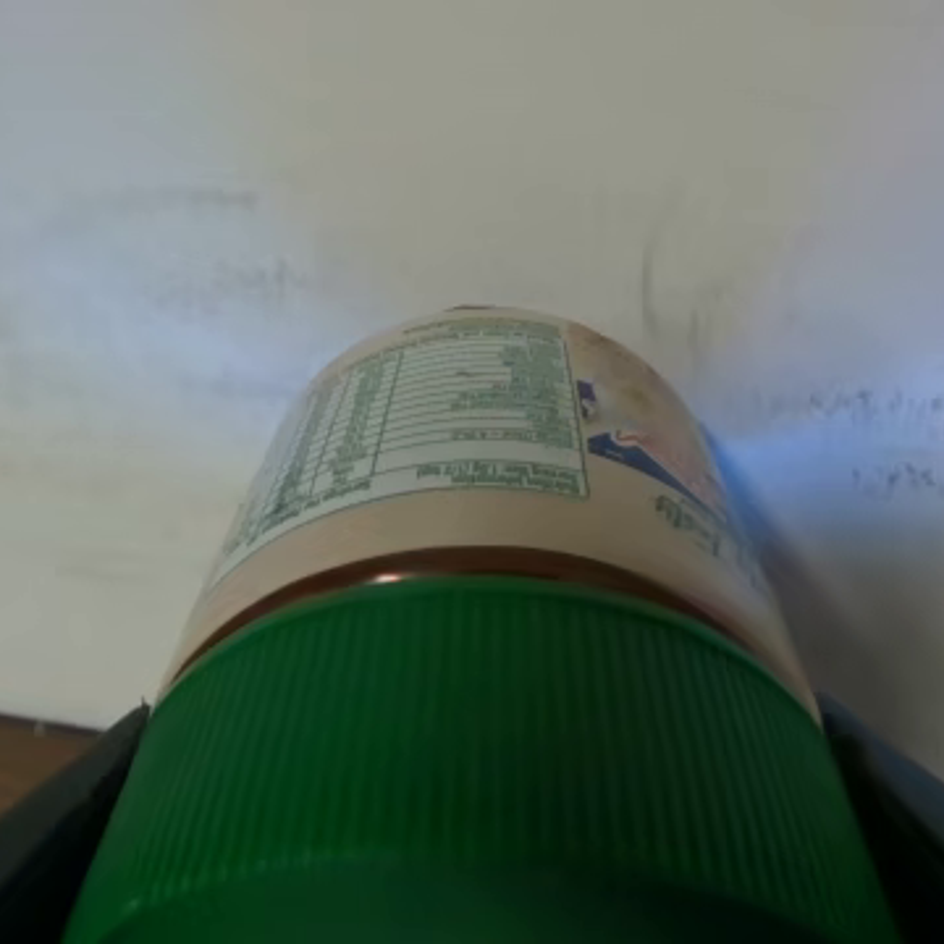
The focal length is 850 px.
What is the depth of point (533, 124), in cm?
12.3
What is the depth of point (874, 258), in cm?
12.3
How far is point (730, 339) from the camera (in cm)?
13.7
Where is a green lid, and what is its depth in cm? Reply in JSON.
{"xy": [470, 759], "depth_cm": 5.4}
